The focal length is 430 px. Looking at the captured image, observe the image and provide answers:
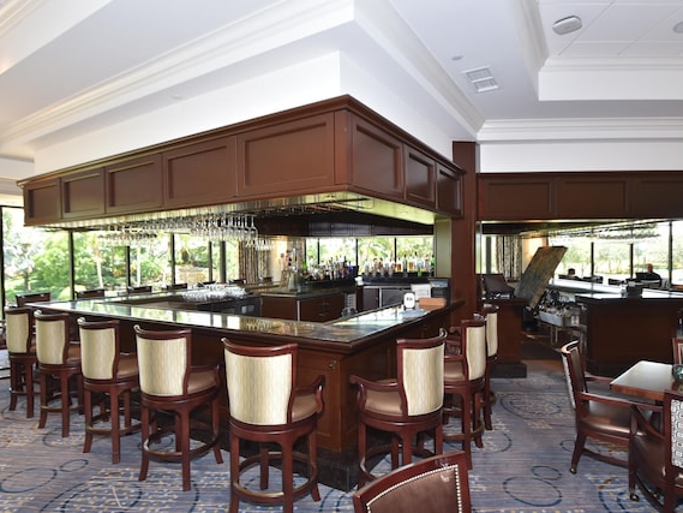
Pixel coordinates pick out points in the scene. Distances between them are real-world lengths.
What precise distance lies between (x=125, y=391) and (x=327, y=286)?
4.69 m

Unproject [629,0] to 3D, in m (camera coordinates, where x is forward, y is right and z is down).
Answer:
(3.35, 2.23, -1.98)

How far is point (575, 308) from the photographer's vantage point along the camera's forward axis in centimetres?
695

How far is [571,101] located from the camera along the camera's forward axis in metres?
4.54

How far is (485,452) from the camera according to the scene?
3709 millimetres

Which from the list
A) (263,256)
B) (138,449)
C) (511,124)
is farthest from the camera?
(263,256)

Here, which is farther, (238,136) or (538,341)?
(538,341)

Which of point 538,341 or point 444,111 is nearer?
point 444,111

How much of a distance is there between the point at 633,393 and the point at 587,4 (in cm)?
291

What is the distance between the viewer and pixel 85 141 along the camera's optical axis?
4.98m

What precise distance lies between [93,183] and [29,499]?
328 centimetres

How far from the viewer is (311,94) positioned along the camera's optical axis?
316 centimetres

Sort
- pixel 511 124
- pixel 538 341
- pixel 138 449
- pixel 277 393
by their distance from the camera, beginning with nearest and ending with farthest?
pixel 277 393, pixel 138 449, pixel 511 124, pixel 538 341

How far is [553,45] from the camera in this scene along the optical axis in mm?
4038

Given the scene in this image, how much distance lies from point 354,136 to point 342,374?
174 cm

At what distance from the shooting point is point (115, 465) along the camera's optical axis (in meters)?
3.46

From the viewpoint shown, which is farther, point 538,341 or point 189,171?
point 538,341

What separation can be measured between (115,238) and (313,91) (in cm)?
409

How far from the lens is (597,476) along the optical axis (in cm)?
332

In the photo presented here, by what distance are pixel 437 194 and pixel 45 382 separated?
4.60 meters

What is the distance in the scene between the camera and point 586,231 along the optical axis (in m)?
7.78

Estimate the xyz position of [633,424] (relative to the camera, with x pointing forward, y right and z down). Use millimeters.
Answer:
(2839, 1912, 1103)

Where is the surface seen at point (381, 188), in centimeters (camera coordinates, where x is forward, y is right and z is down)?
(344, 32, -55)
